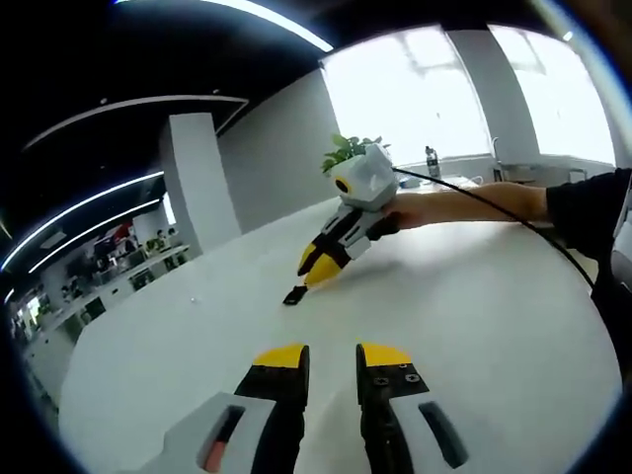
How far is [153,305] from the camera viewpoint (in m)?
0.40

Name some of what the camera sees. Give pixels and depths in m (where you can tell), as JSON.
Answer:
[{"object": "potted plant", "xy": [348, 147], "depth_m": 0.958}, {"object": "round white table", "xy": [475, 297], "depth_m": 0.168}, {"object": "black cable", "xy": [520, 220]}, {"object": "buckle", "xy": [294, 295], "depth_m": 0.283}]

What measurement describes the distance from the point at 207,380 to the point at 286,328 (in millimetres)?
109

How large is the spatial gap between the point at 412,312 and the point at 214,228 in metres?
2.98

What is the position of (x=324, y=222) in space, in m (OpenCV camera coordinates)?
(-0.002, -0.090, 0.750)

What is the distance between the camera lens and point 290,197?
2.99m

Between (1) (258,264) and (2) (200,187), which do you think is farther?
(2) (200,187)

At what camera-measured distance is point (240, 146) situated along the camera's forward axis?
10.088 ft

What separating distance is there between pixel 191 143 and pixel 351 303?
3.21 metres

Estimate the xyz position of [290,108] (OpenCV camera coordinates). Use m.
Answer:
(-0.475, -1.951, 2.429)

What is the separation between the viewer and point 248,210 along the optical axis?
3.50 meters

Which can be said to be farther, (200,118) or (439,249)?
(200,118)

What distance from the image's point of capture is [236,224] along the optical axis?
116.66 inches

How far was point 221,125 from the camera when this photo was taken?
285.4 cm

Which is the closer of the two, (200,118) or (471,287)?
(471,287)

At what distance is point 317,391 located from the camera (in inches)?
5.10

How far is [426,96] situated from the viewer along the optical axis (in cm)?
164.8

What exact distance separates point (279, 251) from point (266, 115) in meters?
3.02
